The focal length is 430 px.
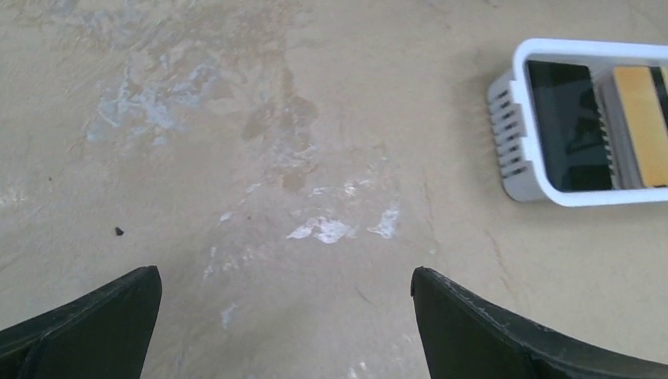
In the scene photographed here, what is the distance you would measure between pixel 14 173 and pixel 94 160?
0.04m

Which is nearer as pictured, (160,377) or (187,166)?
(160,377)

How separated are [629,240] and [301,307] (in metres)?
0.25

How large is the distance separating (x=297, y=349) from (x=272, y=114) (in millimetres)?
132

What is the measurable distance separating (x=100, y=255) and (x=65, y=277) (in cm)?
1.8

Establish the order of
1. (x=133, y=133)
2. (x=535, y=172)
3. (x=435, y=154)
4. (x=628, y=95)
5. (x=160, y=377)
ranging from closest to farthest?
(x=160, y=377) → (x=133, y=133) → (x=535, y=172) → (x=435, y=154) → (x=628, y=95)

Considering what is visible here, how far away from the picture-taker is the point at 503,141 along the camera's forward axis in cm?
28.7

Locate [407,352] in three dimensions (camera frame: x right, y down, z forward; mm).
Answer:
(42, 94, 242)

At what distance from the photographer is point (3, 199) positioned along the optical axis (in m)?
0.19

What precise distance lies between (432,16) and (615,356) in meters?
0.27

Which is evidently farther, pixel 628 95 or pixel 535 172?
pixel 628 95

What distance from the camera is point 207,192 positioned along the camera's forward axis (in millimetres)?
224

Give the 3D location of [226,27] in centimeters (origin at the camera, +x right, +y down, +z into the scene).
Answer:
(-6.4, -9.5, 25.0)

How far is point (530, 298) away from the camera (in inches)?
11.01

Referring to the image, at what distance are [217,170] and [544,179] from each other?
186 mm

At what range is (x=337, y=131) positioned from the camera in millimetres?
259

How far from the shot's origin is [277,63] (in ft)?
0.84

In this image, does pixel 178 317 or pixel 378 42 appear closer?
pixel 178 317

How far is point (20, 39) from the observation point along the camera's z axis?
0.21 metres

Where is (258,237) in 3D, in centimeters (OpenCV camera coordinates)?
(-4.1, 2.6, 22.8)

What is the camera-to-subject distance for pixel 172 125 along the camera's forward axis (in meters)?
0.23

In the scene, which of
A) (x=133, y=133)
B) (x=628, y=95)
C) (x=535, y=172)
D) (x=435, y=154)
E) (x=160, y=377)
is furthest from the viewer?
(x=628, y=95)

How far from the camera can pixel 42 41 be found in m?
0.21
